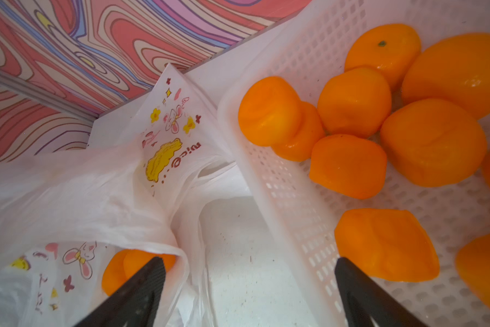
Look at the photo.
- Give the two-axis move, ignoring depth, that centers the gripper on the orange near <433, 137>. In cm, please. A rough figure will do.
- Right: 15 cm, then up: 4 cm.
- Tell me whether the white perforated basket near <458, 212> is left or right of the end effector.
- Right.
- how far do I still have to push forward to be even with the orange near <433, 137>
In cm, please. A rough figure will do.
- 8 cm.
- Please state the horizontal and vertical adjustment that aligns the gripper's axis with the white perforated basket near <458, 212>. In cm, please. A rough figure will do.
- Right: 21 cm, then down: 3 cm.
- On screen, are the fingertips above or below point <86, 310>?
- Above.
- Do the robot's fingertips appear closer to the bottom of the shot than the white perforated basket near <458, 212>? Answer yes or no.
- Yes.
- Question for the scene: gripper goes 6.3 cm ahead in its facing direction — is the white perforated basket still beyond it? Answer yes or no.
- Yes.
